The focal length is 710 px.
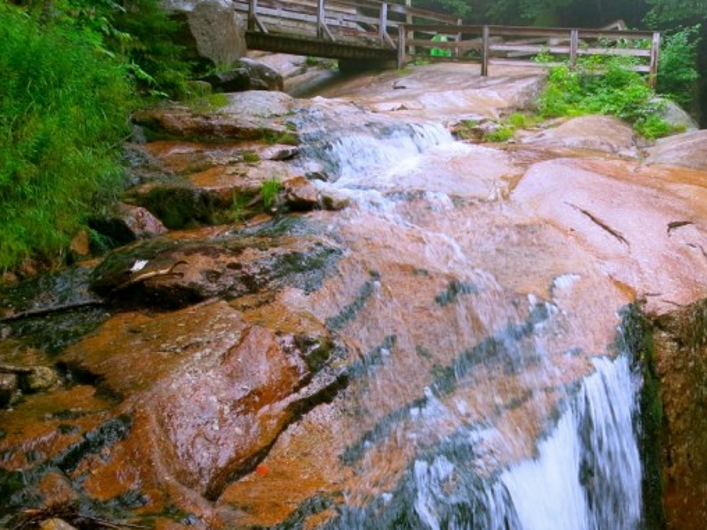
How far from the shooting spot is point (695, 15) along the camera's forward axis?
20.9 metres

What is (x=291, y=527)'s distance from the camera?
2973mm

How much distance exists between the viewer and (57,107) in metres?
6.50

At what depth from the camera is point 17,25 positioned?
6.63m

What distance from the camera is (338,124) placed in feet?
31.1

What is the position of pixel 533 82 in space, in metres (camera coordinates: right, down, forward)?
(3.88, -3.85, 14.91)

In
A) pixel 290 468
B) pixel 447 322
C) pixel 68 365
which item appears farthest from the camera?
pixel 447 322

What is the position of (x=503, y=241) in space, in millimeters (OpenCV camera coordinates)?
(1272, -193, 5837)

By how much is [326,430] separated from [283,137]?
215 inches

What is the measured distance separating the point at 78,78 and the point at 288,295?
349 centimetres

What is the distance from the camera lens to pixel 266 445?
3.48 metres

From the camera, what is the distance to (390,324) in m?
4.58

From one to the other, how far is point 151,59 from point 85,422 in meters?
8.03

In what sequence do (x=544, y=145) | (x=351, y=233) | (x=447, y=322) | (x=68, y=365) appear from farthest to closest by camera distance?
(x=544, y=145), (x=351, y=233), (x=447, y=322), (x=68, y=365)

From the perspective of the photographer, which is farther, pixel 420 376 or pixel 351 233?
pixel 351 233

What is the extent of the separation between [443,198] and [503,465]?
353 cm

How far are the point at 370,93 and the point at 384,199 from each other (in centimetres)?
968

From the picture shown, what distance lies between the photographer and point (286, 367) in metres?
3.96

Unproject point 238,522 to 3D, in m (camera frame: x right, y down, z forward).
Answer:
(-0.46, 1.07, 2.95)

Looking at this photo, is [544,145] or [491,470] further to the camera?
[544,145]

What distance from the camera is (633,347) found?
14.7 feet

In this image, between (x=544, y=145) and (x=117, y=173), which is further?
(x=544, y=145)

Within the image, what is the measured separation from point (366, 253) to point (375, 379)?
1.50 metres
